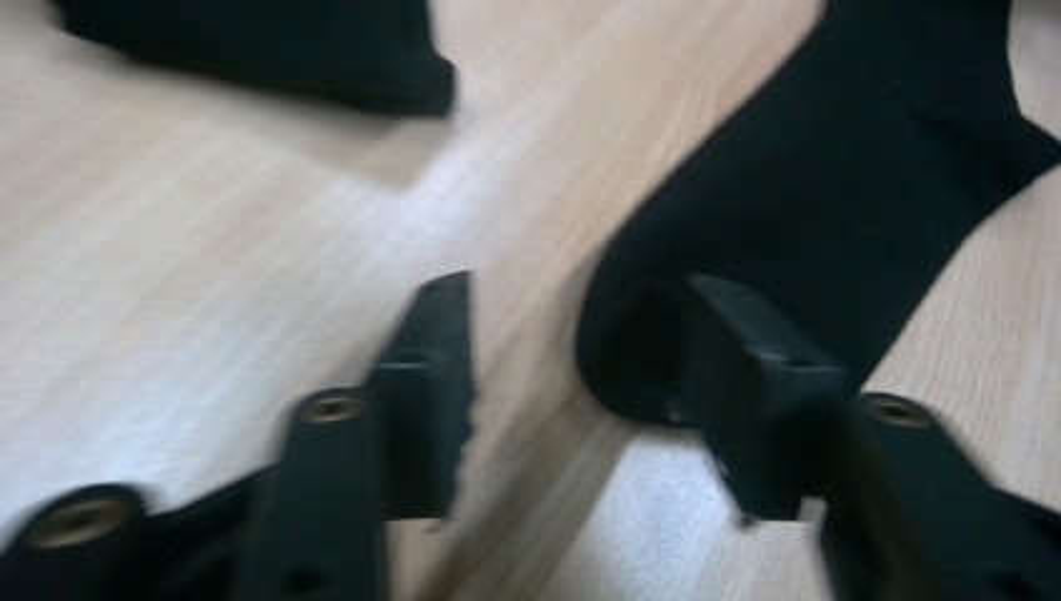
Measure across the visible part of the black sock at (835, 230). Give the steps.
Real size ≈ 7.4 cm
Edges: (723, 126), (915, 304)
Size in pixels = √((915 - 723)² + (304 - 126)²) = 262 px
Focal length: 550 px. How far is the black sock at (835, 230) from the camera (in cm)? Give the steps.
Depth = focal length × real size / size in pixels = 550 × 7.4 / 262 = 15.5 cm
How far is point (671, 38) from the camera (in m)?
0.180
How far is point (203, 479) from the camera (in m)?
0.101
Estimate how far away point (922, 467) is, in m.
0.058
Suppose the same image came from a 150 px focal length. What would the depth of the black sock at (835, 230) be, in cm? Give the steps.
Depth = focal length × real size / size in pixels = 150 × 7.4 / 262 = 4.2 cm
